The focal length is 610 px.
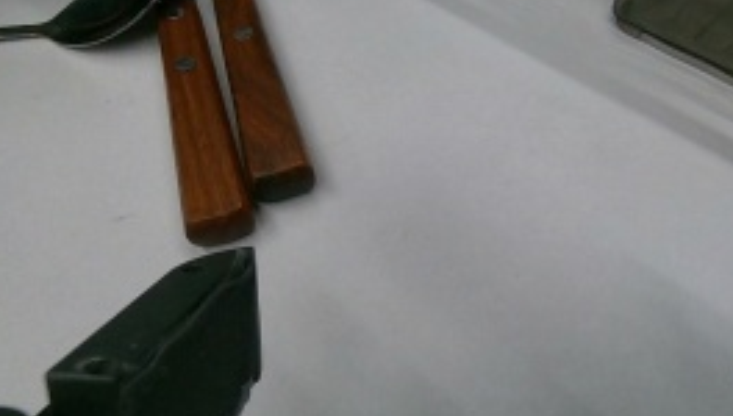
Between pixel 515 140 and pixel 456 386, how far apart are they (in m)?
0.075

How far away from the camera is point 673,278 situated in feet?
0.437

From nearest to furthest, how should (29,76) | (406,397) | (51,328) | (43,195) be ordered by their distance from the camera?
(406,397)
(51,328)
(43,195)
(29,76)

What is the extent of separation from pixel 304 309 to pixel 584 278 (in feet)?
0.214

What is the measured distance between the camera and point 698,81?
0.570 ft

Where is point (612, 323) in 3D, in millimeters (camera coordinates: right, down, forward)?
(55, 26, 128)

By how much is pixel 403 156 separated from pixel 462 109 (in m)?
0.025

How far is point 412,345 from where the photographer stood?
130mm

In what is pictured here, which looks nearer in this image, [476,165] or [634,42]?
[476,165]

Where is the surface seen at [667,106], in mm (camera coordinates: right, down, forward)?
(89, -30, 169)

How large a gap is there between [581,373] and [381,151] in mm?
80

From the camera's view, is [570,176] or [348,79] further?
[348,79]

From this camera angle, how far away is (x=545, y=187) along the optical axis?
0.507 feet

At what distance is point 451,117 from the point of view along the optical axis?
0.571 feet

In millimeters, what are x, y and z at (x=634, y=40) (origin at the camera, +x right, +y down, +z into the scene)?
(87, -55, 189)

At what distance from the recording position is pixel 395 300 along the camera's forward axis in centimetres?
13.8

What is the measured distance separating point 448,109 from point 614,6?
71 millimetres

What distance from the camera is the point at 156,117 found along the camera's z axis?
0.607 feet

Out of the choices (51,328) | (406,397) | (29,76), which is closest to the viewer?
(406,397)

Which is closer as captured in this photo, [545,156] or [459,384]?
[459,384]

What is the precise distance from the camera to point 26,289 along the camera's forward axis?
15.1cm

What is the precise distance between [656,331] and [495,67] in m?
0.096

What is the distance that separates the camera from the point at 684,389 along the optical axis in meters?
0.117
